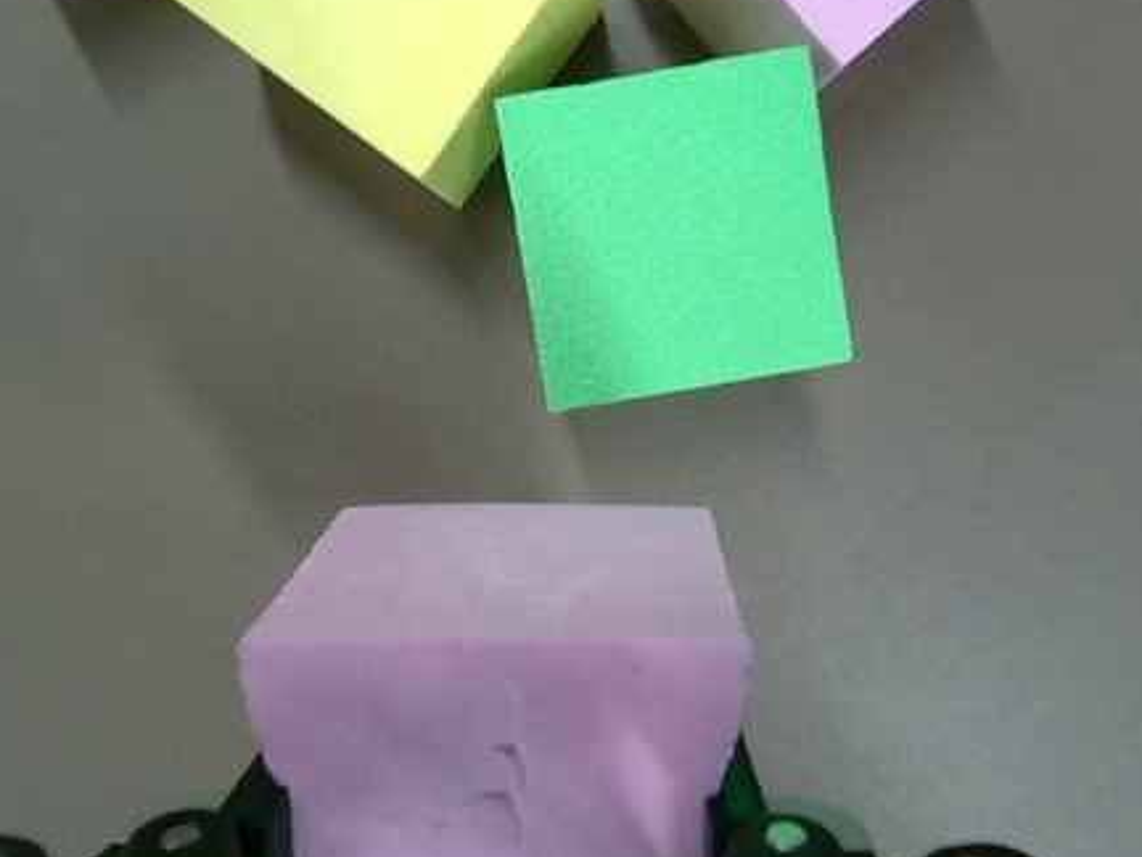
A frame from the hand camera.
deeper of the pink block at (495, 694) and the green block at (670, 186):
green block
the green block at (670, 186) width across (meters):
0.058
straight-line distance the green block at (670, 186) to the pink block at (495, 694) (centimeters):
10.7
